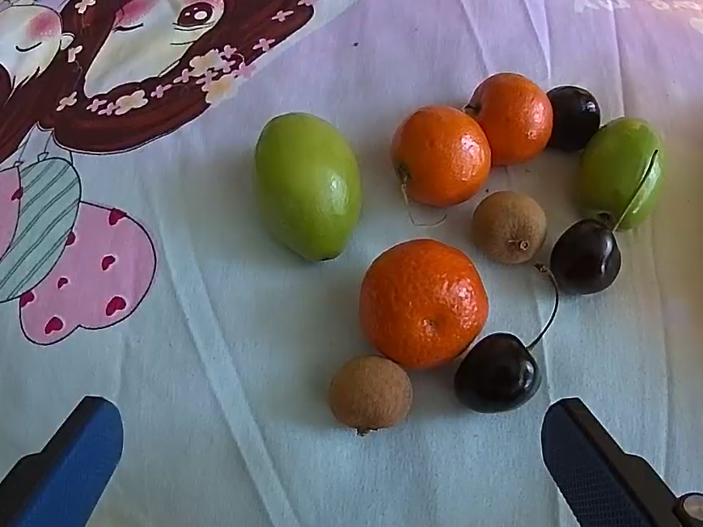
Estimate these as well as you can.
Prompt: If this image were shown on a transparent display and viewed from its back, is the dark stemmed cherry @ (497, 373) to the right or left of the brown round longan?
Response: Left

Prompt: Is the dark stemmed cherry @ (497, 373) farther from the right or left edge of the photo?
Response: Left

